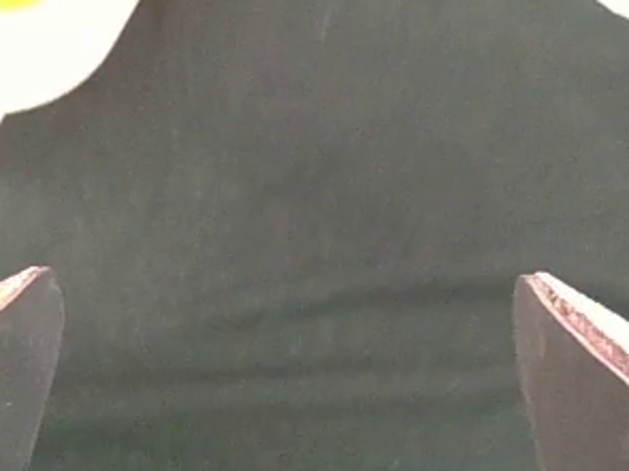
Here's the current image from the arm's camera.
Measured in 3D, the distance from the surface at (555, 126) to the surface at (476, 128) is 39 mm.
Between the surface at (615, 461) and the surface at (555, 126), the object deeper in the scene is the surface at (555, 126).
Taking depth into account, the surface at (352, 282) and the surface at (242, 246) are 48 mm apart.
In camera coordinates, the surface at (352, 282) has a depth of 349 mm.
